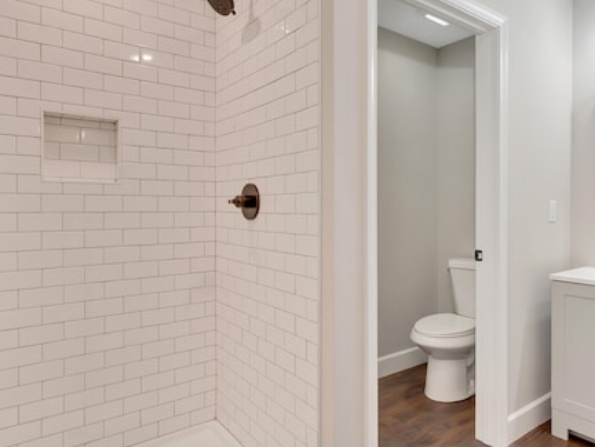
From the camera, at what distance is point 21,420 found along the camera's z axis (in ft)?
6.15

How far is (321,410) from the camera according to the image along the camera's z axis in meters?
1.53

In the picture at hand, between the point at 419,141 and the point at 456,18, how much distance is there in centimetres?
137

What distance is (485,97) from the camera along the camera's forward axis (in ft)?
6.88

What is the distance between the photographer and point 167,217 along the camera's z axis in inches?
85.8

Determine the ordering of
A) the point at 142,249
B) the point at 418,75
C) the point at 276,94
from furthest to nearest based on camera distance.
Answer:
the point at 418,75, the point at 142,249, the point at 276,94

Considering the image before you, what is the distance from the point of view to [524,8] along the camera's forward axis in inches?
84.8

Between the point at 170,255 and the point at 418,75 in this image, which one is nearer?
the point at 170,255

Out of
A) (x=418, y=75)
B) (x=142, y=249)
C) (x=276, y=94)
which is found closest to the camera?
(x=276, y=94)

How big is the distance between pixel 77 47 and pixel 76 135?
0.38 m

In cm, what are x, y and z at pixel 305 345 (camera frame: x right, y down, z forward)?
(3, 46, 160)

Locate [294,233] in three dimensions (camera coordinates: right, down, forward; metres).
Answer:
(-0.01, 0.04, 1.66)

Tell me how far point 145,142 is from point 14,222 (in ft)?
2.06

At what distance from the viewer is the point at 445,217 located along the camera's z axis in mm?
3287

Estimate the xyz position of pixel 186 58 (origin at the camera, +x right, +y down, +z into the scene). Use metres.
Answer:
(-0.55, -0.84, 2.21)

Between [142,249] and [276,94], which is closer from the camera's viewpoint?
[276,94]

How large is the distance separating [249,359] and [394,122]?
1981mm

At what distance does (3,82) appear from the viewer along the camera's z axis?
5.95 ft

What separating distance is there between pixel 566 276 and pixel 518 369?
1.83 feet

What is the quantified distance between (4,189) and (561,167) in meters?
2.82

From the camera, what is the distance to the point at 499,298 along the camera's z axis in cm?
207

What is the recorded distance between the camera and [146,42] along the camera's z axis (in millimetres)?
2099

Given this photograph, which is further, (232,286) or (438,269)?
(438,269)
